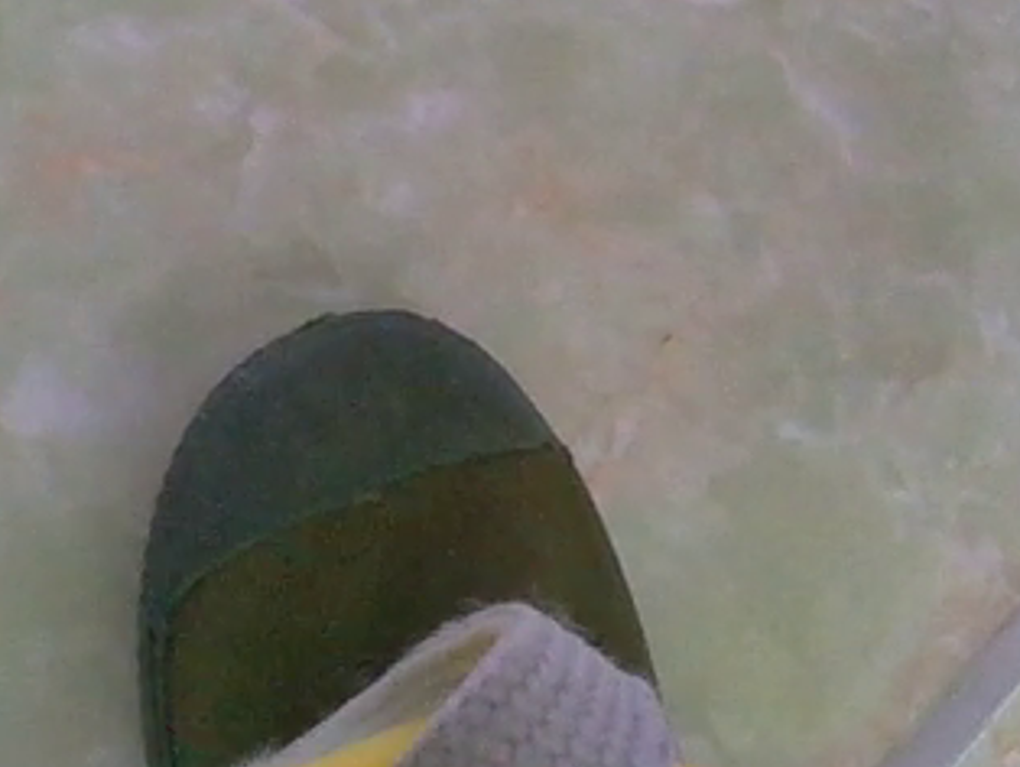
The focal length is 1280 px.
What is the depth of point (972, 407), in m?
0.355
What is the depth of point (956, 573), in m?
0.334
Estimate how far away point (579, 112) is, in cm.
34.1
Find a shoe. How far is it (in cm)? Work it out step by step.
Position in the image: (365, 489)
Edge pixels: (142, 593), (578, 475)
Size in pixels = sqrt((578 - 142)^2 + (593 - 475)^2) = 452 px
Real size ≈ 8.9 cm
Depth = focal length * real size / size in pixels = 1280 * 8.9 / 452 = 25.2 cm
